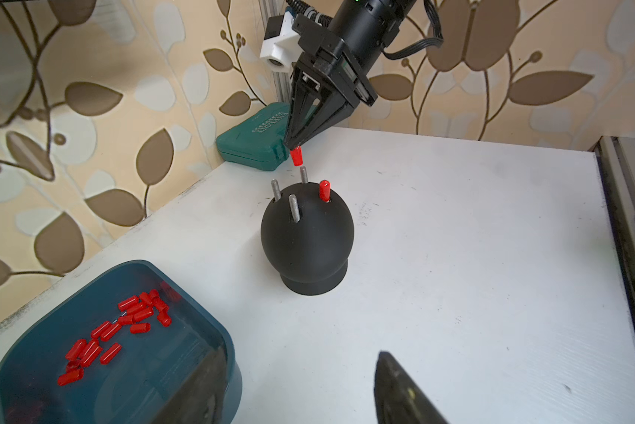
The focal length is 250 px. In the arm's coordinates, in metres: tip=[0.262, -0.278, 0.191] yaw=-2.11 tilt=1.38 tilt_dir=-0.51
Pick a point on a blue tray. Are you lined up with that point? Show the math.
Blue tray: pixel (100, 411)
Spot straight below the gripper: below the picture
Gap right in the picture ≈ -0.246 m
Gap up in the picture ≈ 0.050 m
Picture right, in the arm's axes = (cos(yaw), sin(yaw)) = (cos(-2.11), sin(-2.11)) = (-0.513, -0.858)
Picture up, in the arm's axes = (-sin(yaw), cos(yaw)) = (0.858, -0.513)
Move = gap right × picture right + gap up × picture up = -0.246 × (-0.513, -0.858) + 0.050 × (0.858, -0.513) = (0.169, 0.185) m
Target = tip + move = (0.262, -0.278) + (0.169, 0.185) = (0.431, -0.093) m
Distance to move = √(0.169² + 0.185²) = 0.251 m
Lined up (within 0.02 m)? 0.251 ≥ 0.02, so no
